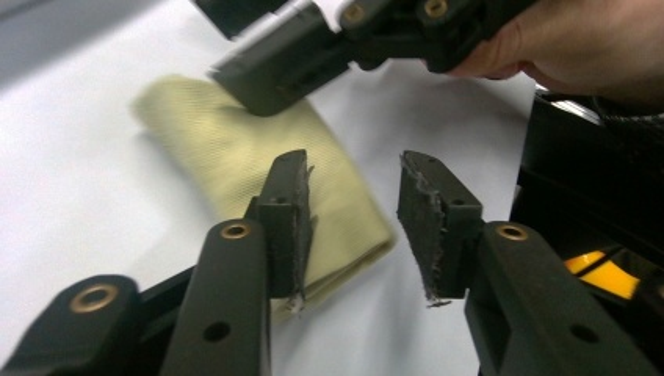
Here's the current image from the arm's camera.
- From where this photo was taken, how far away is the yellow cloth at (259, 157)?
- Somewhere near 108 millimeters.
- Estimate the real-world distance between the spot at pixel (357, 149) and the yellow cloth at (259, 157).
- Somewhere around 65 millimeters.
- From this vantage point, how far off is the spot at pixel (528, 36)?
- About 117 millimeters from the camera.
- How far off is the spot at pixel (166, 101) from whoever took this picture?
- Maybe 108 millimeters.
